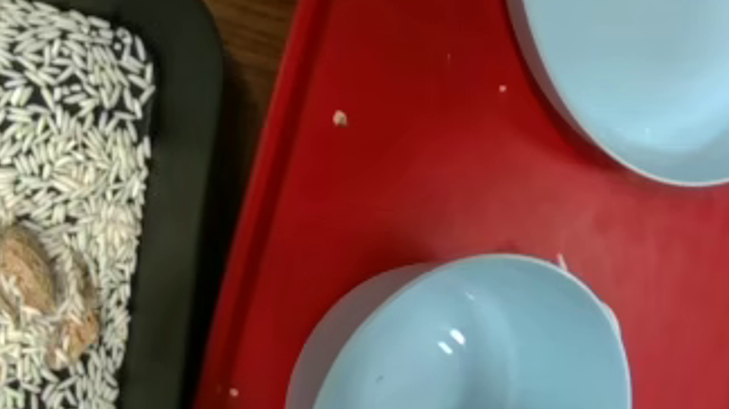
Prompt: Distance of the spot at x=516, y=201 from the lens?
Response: 27.7cm

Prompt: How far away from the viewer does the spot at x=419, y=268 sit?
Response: 24.2cm

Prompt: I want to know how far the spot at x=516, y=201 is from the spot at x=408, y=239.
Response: 4.7cm

